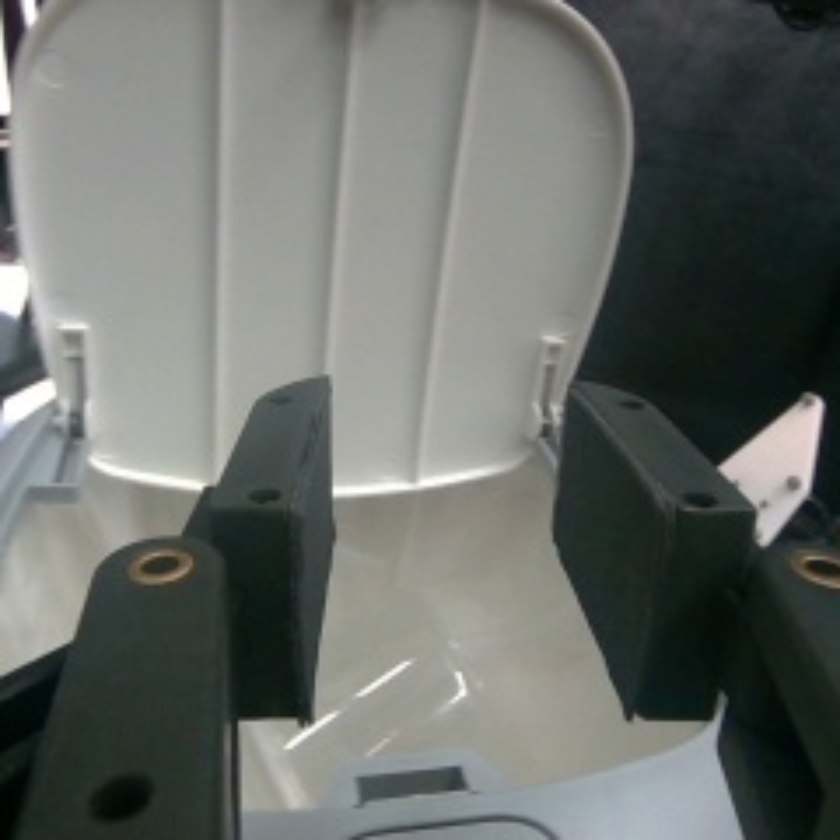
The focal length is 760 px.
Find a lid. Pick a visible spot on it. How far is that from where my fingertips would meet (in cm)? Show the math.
Where the fingertips would meet: at (442, 471), depth ≈ 11.4 cm
Lid: at (323, 173), depth ≈ 20.8 cm
Forward = object depth − fingertip depth = 20.8 − 11.4 = 9.4 cm
Right of the fingertips ≈ -2.4 cm
Down from the fingertips ≈ -7.5 cm
Total distance = √(forward² + right² + down²) = √(9.4² + (-2.4)² + (-7.5)²) = 12.3 cm
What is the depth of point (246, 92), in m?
0.19
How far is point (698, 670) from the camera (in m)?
0.08
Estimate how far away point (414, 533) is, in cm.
30.1
